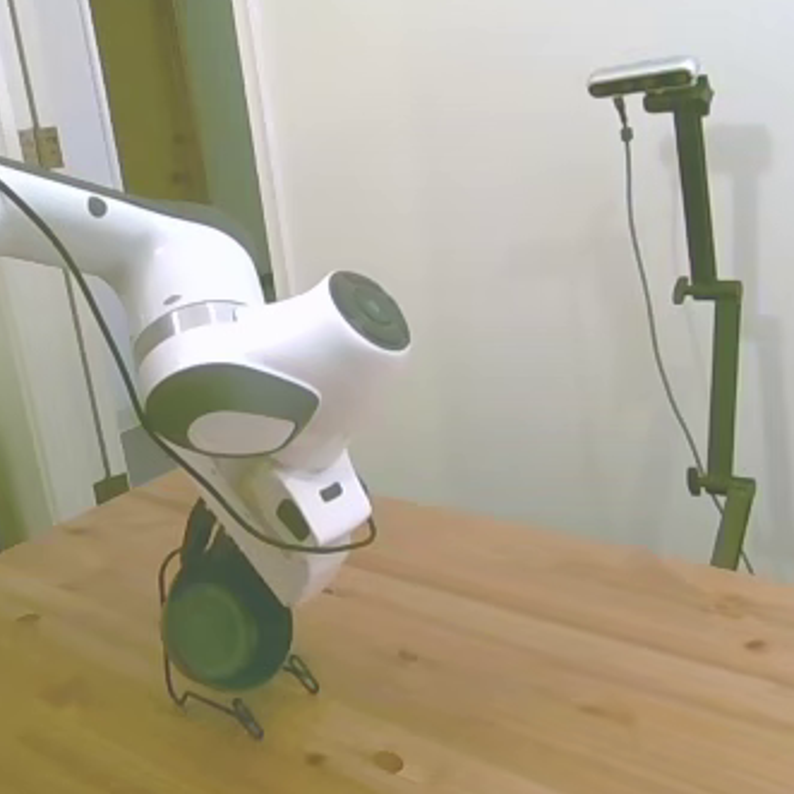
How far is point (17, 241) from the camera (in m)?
0.58
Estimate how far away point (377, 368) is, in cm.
61.0
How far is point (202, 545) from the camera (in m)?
0.80
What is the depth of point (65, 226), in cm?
58.9
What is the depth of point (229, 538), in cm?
77.3
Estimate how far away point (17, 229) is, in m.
0.57
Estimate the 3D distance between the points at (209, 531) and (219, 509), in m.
0.04
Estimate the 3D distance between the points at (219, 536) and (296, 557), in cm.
9.7
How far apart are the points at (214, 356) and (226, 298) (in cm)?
4.8
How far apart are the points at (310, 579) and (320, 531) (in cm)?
4.7
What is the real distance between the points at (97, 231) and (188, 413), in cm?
13.3
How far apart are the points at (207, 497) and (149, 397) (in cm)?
20.7
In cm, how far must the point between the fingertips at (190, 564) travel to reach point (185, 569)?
1.2
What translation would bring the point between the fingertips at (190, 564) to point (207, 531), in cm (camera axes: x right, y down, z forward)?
2.2, -3.9, -4.8
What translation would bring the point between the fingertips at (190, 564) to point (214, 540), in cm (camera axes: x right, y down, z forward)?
2.8, -3.1, -5.1
